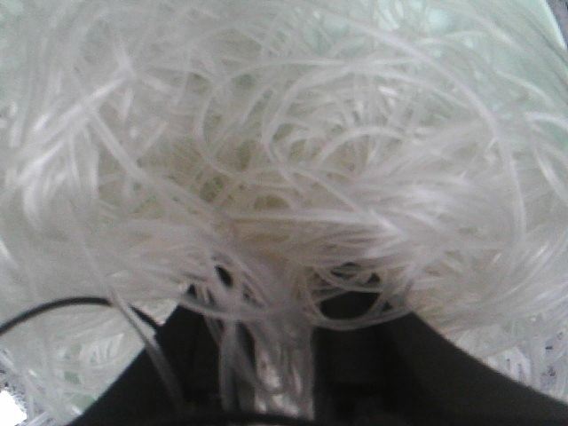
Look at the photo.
<question>Give me the range from the camera to the point at 180,293. Use cm. Round it.</question>
<answer>Approximately 10 cm</answer>
<question>Does the point at 468,155 lie beyond 9 cm of the camera? (Y/N)</question>
<answer>Y</answer>
<question>Give me the depth of the point at 182,263. Use cm. Round it.</question>
<answer>Approximately 12 cm</answer>
<question>Could you estimate how far the point at 300,166 is from the camera? Use cm. Round it.</question>
<answer>Approximately 12 cm</answer>
<question>does the camera sit more than 9 cm from the point at 122,170
(Y/N)</question>
<answer>Y</answer>
<question>Less than 29 cm between the lens and the point at 351,43? (Y/N)</question>
<answer>Y</answer>
<question>how far is the point at 351,43 from the point at 122,170 in real life
Use cm. Round it.</question>
<answer>Approximately 7 cm</answer>
